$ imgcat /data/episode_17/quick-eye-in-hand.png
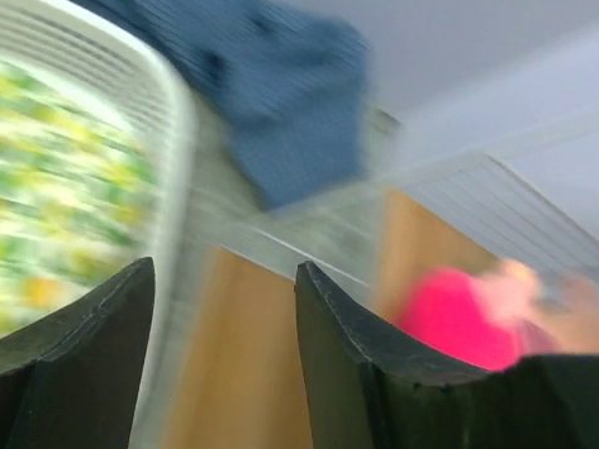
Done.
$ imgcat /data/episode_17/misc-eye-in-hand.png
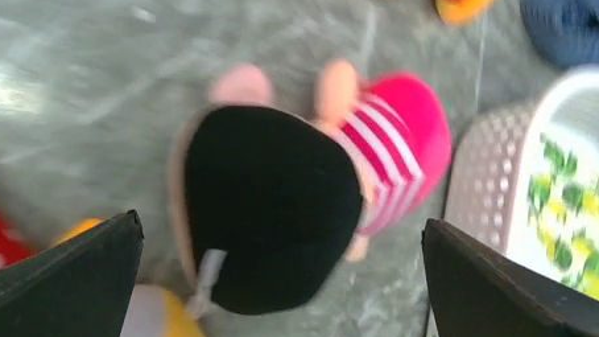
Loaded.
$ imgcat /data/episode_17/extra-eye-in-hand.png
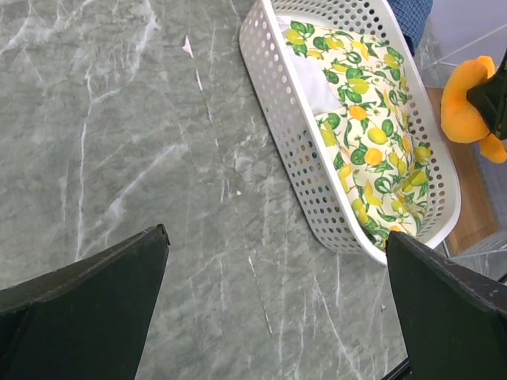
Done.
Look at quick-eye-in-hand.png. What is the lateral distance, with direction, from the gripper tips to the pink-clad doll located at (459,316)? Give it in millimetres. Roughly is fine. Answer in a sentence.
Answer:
Taken left-right from the claw, the pink-clad doll located at (459,316) is located 117 mm to the right.
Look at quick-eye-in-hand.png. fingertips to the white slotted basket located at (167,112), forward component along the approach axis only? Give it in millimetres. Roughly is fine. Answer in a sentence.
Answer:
Measured along the approach axis, the fingertips are short of the white slotted basket located at (167,112) by 276 mm.
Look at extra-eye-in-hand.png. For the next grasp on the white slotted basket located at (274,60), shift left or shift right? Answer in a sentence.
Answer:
In the photo, the white slotted basket located at (274,60) is found to the left of the gripper.
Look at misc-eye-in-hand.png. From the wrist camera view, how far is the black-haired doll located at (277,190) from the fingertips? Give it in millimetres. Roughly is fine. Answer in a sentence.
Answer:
Measured at the fingertips, my distance to the black-haired doll located at (277,190) is 74 mm.
